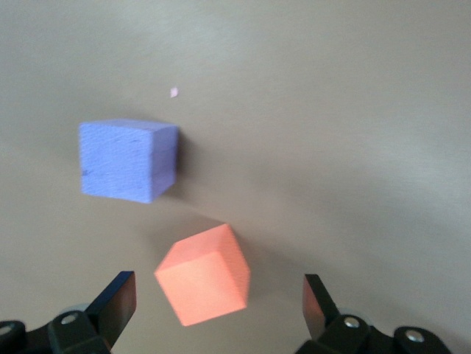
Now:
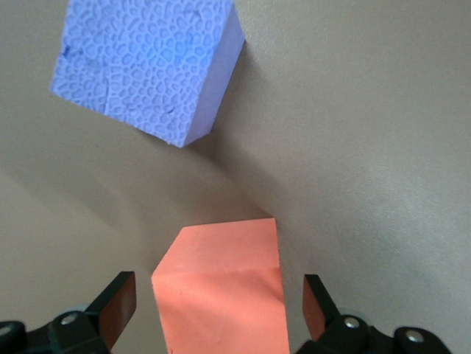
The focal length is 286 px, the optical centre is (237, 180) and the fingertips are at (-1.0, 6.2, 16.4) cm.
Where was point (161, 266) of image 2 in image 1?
[161, 266]
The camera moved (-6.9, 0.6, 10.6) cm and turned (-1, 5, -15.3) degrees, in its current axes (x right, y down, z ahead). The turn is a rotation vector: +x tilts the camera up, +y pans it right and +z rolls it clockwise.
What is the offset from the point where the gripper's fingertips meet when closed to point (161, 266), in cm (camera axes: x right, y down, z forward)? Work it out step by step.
Same point in image 1: (161, 266)
Lens distortion: small
Without the rotation = (161, 266) rotated by (1, -5, 15.3) degrees = (114, 236)
Parallax in x = 114 - 161 = -47 px
Pixels from centre = 114 - 237 = -123 px
Depth = (focal length × move right - pixels from centre × move ahead) / parallax = (286 × (-6.9) - (-123) × 10.6) / (-47) = (-1973.4 - (-1303.8)) / (-47) = -669.6 / (-47) = 14.2 cm
Right of the camera = (x - centre x) × depth / focal length = (161 - 237) × 14.2 / 286 = -3.8 cm
Down from the camera = (y - centre y) × depth / focal length = (266 - 180) × 14.2 / 286 = 4.3 cm
Offset = (right, down, depth) - fingertips = (-3.8, 4.3, 14.2) - (-1.0, 6.2, 16.4) = (-2.8, -1.9, -2.2) cm
Between the fingers? no
